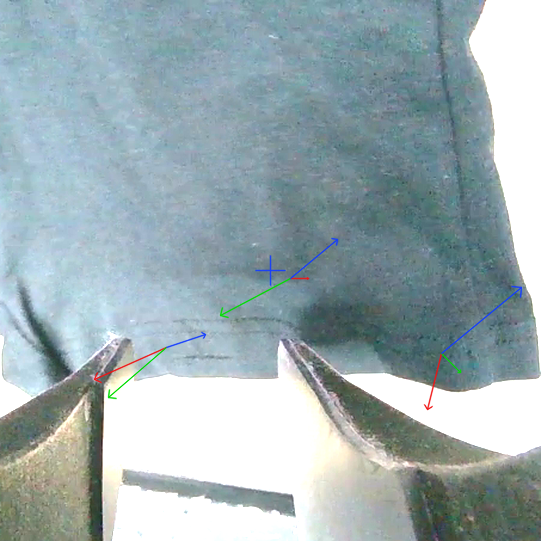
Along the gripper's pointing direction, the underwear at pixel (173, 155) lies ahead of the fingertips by 0.035 m.
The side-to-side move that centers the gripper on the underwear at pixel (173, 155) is 0.009 m to the left.
